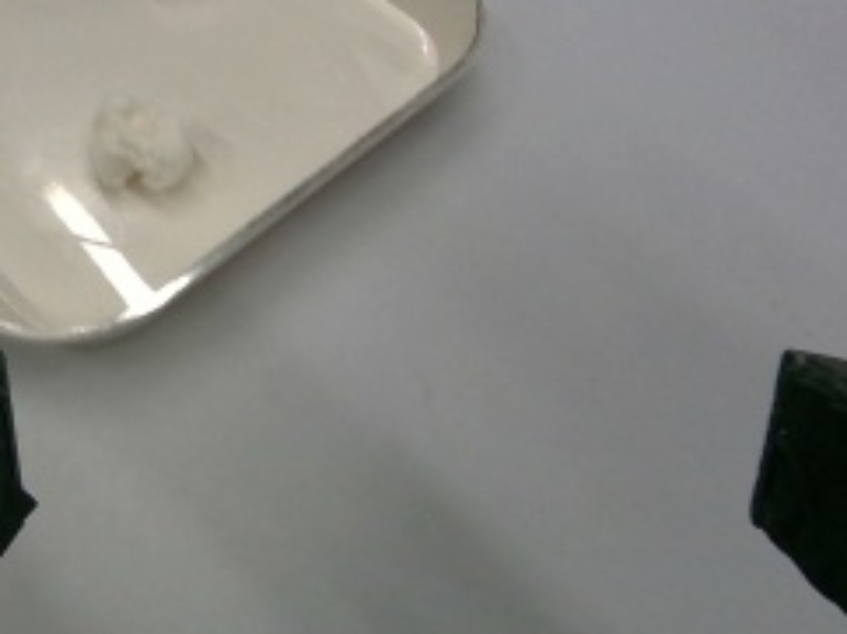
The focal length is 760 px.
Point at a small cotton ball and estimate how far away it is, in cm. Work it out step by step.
Location: (141, 155)
Endpoints: (93, 140), (190, 147)
Span in the image = √((190 − 93)² + (147 − 140)²) = 97 px
Real span ≈ 2.3 cm
Distance = focal length × real span / span in the image = 760 × 2.3 / 97 = 18.0 cm
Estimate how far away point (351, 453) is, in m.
0.158
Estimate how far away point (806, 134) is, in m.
0.203
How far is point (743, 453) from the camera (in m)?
0.161
